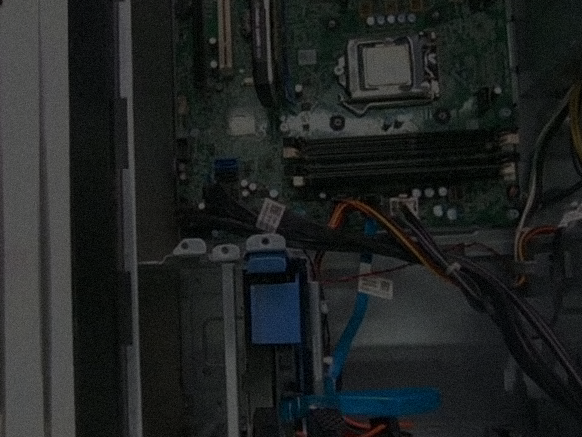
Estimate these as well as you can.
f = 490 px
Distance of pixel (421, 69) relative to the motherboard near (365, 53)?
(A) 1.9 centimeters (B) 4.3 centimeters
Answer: B
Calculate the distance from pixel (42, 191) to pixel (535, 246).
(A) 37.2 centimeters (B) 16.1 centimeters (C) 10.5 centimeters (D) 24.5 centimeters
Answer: A
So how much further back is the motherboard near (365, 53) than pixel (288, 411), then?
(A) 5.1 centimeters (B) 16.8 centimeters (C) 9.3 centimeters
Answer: B
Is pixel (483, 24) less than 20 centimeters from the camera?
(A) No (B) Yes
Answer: A
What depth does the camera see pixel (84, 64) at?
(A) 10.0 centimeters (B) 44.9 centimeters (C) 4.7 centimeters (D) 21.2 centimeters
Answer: D
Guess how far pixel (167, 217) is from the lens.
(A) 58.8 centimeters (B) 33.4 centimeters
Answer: B
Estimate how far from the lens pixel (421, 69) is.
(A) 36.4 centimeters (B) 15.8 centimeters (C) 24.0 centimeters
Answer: A
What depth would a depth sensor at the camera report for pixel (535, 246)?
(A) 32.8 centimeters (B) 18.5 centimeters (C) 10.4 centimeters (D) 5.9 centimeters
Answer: A
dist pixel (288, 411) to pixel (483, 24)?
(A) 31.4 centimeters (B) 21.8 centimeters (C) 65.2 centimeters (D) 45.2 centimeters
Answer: A
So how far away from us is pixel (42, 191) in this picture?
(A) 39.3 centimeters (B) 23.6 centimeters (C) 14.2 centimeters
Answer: A
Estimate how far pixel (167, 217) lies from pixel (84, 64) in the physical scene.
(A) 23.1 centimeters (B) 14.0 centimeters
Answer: B
